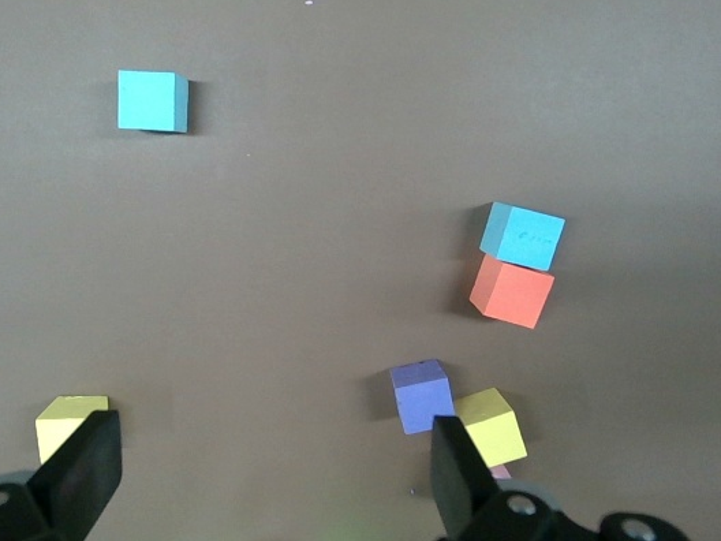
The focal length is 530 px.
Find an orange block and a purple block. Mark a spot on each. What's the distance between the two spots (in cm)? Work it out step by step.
Orange block: at (511, 294), depth ≈ 57.7 cm
Purple block: at (422, 390), depth ≈ 59.5 cm
Difference across the image ≈ 14.4 cm
Depth difference = 59.5 − 57.7 = 1.8 cm
Total distance = √(difference across the image² + depth difference²) = √(14.4² + 1.8²) = 14.5 cm
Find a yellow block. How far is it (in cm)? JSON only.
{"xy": [486, 414], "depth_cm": 60.6}
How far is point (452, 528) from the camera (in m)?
0.124
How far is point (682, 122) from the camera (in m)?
0.600
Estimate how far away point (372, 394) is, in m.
0.660
